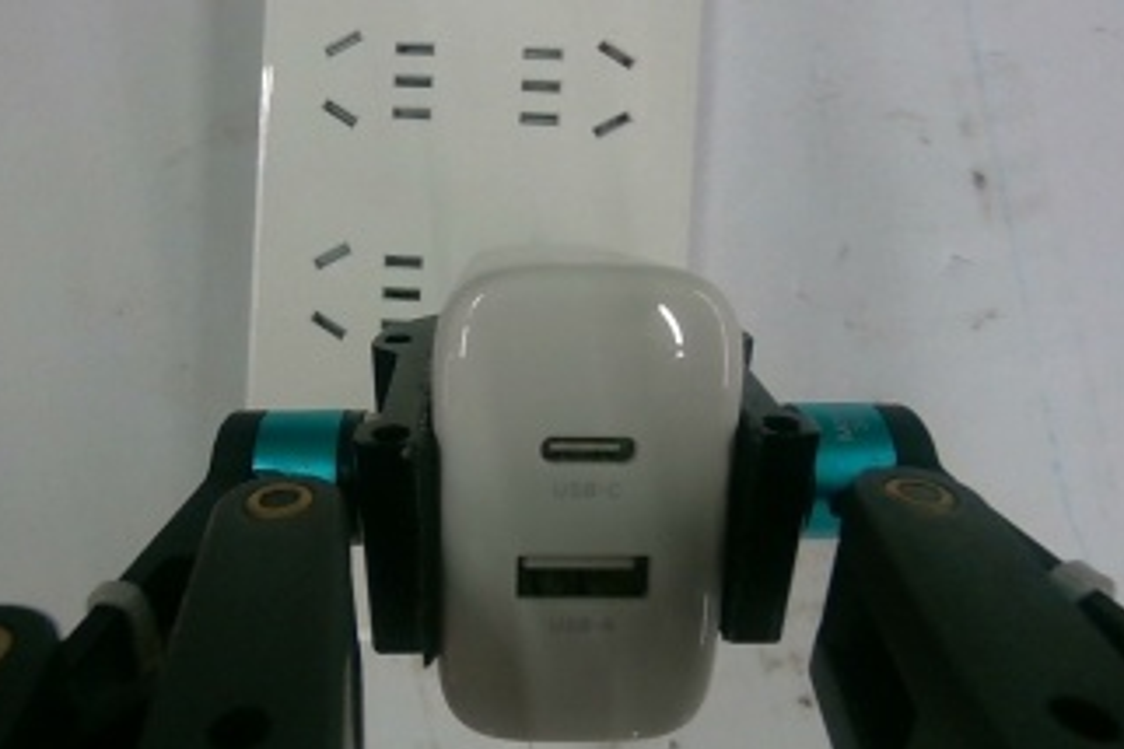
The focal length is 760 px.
Input: Please, the length of the white USB charger @ [579, 502]? Measure in inches.
Output: Roughly 2.3in
Input: Not the length, the width: how wide is the white USB charger @ [579, 502]? Measure in inches.
Output: Roughly 1.3in
Input: which one is more distant the power strip @ [481, 166] or the white USB charger @ [579, 502]
Output: The power strip
